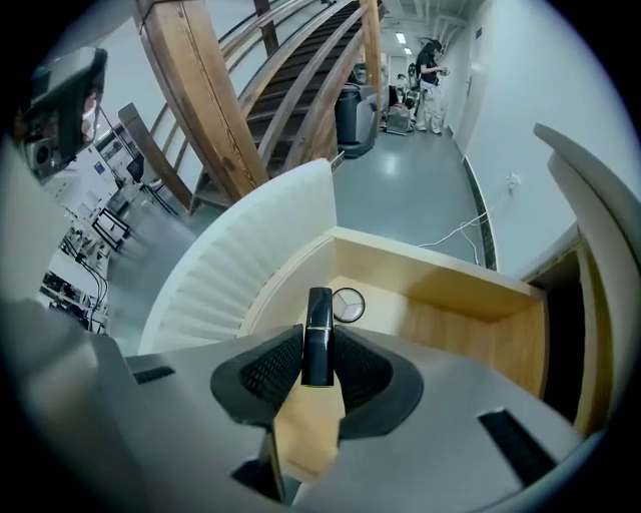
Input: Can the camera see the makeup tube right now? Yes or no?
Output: Yes.
